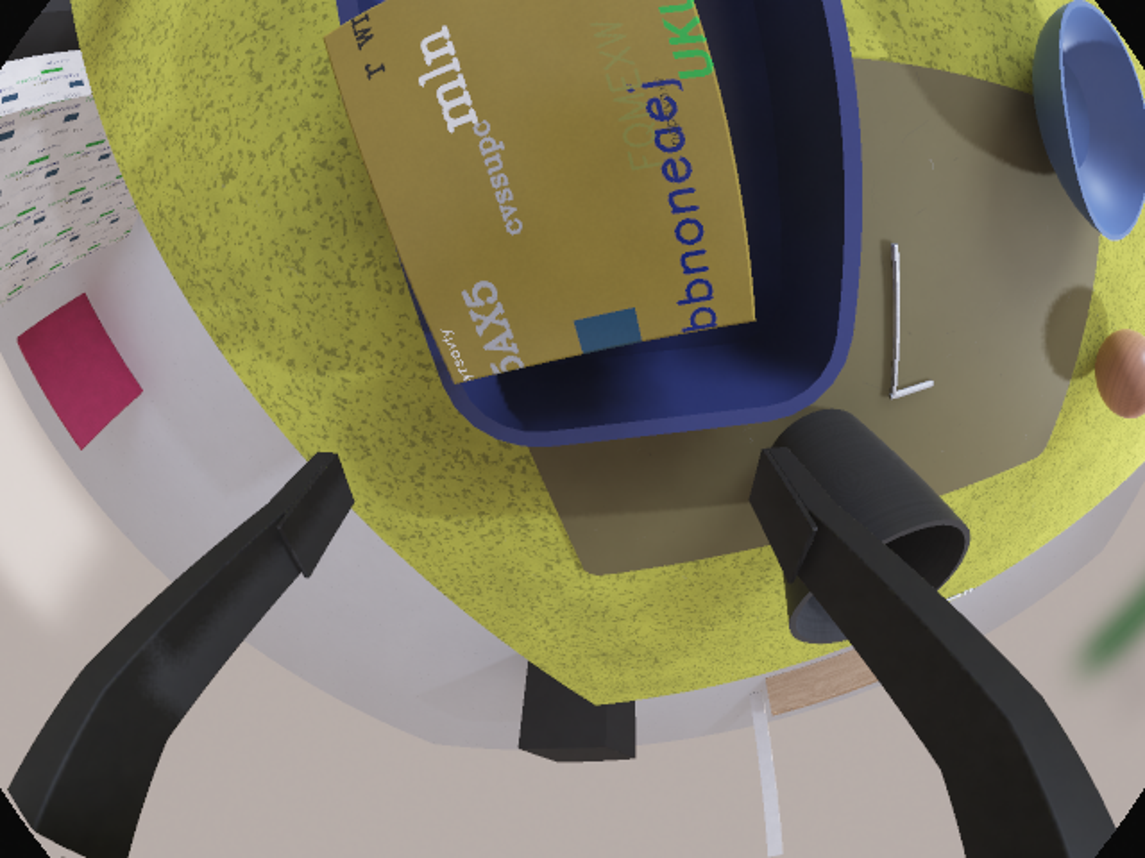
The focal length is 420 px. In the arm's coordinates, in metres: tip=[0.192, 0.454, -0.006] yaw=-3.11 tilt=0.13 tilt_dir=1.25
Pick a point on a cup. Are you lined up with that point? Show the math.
Cup: pixel (873, 504)
Going straight down, the gripper lands at: (566, 332)
Offset right in the picture ≈ 0.113 m
Offset up in the picture ≈ -0.031 m
Picture right, in the arm's axes = (cos(yaw), sin(yaw)) = (cos(-3.11), sin(-3.11)) = (-1.000, -0.032)
Picture up, in the arm's axes = (-sin(yaw), cos(yaw)) = (0.032, -1.000)
Move = offset right × picture right + offset up × picture up = 0.113 × (-1.000, -0.032) + (-0.031) × (0.032, -1.000) = (-0.114, 0.027) m
Goal = tip + move = (0.192, 0.454) + (-0.114, 0.027) = (0.078, 0.481) m
Distance to move = √((-0.114)² + 0.027²) = 0.117 m
Lined up (within 0.02 m)? 0.117 ≥ 0.02, so no
